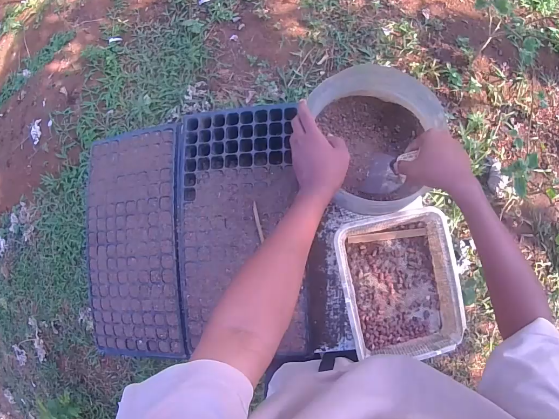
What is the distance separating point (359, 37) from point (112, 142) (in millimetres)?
1221

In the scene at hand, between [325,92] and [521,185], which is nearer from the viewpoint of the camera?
[325,92]

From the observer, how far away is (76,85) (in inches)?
60.72

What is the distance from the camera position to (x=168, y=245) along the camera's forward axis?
2.281 ft

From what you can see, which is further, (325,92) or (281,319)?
(325,92)

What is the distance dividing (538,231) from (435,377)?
127.6cm

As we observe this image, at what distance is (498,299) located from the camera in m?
0.311

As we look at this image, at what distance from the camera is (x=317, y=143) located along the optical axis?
476 millimetres

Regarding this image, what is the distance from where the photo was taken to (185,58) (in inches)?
61.00

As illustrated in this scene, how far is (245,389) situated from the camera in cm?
24.2

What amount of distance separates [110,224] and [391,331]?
0.682 m

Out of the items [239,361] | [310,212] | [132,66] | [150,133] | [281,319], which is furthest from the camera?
[132,66]

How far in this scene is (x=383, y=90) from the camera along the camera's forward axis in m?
0.544

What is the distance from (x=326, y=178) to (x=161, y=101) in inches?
55.08

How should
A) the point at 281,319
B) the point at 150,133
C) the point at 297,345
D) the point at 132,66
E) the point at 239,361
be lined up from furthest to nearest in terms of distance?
the point at 132,66, the point at 150,133, the point at 297,345, the point at 281,319, the point at 239,361

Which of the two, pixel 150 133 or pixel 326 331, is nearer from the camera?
pixel 326 331

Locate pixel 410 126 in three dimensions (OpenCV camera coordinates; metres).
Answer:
(0.258, -0.172, 0.615)

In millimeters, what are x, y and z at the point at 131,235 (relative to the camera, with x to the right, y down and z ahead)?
(-344, 54, 713)

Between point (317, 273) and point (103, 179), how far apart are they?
1.853ft

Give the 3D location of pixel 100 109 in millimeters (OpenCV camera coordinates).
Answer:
(-991, -555, 1568)

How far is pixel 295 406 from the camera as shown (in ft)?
0.945

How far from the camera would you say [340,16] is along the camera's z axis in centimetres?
143.3

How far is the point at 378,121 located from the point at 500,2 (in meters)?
0.385
